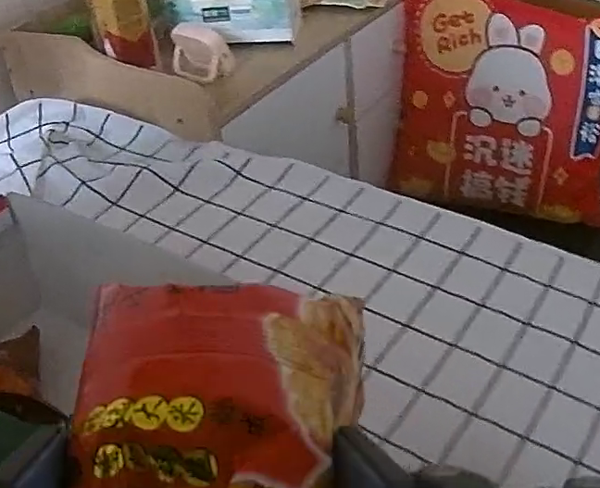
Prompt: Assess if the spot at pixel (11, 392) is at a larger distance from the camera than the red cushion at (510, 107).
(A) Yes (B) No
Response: B

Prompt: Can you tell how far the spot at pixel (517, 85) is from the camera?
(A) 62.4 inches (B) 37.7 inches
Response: B

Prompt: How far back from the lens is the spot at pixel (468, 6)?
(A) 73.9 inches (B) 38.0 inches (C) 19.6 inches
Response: B

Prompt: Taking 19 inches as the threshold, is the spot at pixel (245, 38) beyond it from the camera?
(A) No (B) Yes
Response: B

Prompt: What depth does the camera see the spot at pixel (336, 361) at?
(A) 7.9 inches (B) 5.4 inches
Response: B

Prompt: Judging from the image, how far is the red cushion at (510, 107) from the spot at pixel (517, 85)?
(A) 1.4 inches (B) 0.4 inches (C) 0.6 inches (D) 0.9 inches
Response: A

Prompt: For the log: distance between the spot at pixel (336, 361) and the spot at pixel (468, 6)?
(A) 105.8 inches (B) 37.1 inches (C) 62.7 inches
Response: B

